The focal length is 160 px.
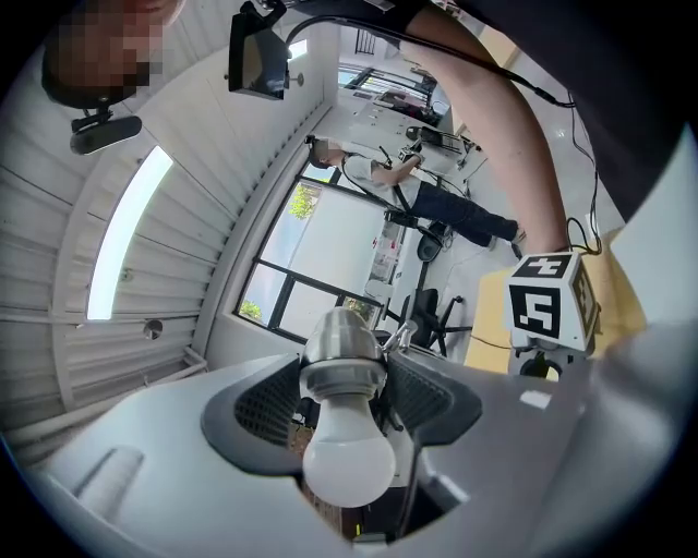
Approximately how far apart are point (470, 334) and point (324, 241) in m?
2.286

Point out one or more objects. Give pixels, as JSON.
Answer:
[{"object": "white bulb", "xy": [349, 463]}]

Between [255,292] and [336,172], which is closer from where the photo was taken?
[255,292]

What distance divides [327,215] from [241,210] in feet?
4.558

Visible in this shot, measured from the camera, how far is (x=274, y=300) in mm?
2433

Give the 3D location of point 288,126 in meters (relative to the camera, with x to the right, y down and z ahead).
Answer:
(-0.965, -2.624, 2.235)

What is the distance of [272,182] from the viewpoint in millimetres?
2328

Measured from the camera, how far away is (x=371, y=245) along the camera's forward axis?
2.666m

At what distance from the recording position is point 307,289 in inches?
98.23

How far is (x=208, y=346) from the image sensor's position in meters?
1.976

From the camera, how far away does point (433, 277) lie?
2108 millimetres

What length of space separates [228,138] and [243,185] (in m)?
0.746

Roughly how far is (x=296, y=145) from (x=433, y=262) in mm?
3081

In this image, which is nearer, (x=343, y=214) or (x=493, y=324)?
(x=493, y=324)

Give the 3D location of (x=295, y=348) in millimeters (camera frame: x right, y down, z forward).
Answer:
(-667, 1007, 2122)

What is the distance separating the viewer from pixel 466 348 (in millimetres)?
1122

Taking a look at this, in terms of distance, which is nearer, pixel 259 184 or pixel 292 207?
pixel 259 184

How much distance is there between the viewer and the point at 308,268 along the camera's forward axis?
8.343ft
